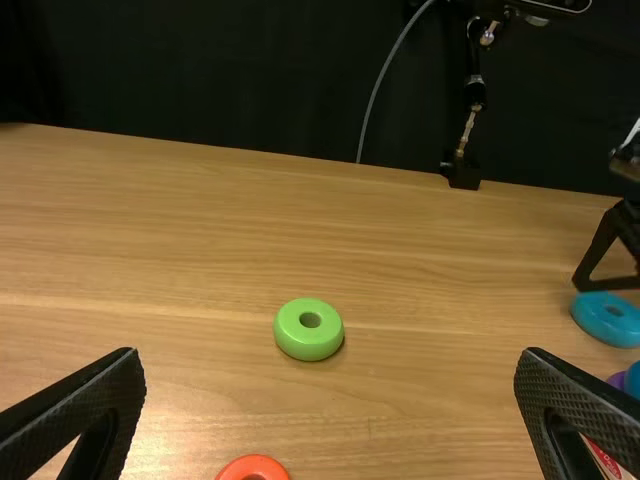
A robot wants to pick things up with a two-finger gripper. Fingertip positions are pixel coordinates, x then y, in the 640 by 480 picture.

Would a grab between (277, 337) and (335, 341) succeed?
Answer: No

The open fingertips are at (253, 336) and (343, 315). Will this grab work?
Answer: Yes

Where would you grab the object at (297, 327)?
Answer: [[259, 327], [355, 344]]

